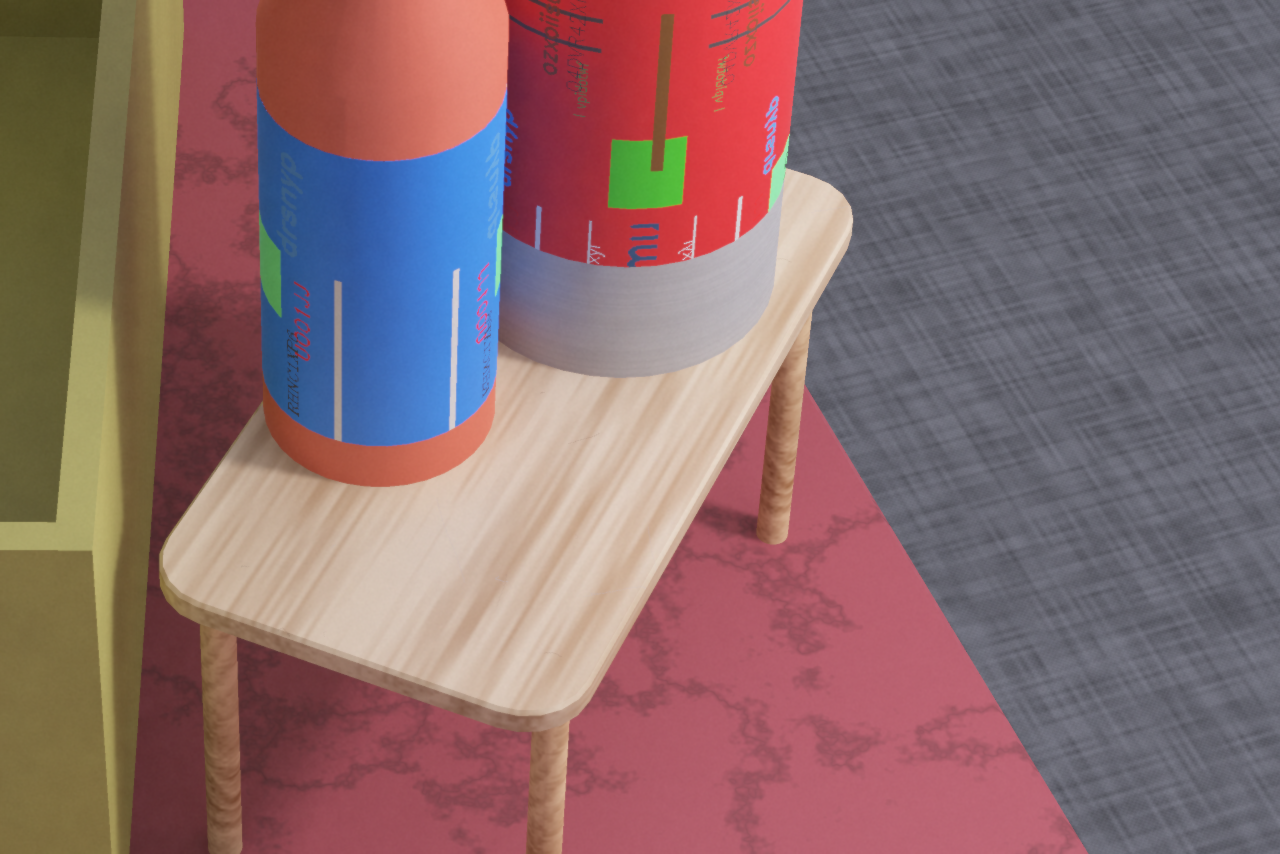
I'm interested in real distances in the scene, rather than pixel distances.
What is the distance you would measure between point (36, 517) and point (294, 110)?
26.9 cm

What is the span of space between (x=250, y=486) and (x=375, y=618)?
0.183ft

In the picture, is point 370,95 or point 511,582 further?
point 511,582

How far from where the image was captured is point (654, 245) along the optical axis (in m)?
1.056

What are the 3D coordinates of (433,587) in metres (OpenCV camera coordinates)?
(-0.052, 0.040, 1.032)

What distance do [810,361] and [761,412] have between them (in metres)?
0.990

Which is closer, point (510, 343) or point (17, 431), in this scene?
point (510, 343)

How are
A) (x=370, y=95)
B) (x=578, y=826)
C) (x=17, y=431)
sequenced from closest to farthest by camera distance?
(x=370, y=95) < (x=578, y=826) < (x=17, y=431)

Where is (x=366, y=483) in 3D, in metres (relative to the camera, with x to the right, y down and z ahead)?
(-0.070, 0.015, 1.055)

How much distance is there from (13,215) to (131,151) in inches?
8.15

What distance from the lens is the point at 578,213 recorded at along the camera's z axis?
1049mm

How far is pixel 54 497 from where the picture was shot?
1212mm

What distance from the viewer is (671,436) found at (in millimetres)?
1074

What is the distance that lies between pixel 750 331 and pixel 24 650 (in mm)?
224

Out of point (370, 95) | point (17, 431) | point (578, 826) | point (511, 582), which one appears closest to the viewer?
point (370, 95)

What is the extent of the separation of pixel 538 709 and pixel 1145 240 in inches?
53.98

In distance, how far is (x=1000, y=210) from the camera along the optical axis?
234.0cm

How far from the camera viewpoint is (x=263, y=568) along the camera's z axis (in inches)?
40.69

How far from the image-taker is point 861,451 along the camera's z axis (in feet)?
7.208

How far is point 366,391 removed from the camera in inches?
40.60

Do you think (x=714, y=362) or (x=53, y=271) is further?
(x=53, y=271)

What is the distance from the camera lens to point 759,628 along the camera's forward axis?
1194 millimetres

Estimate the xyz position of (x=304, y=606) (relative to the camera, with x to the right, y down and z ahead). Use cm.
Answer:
(-8.4, 4.5, 102.5)
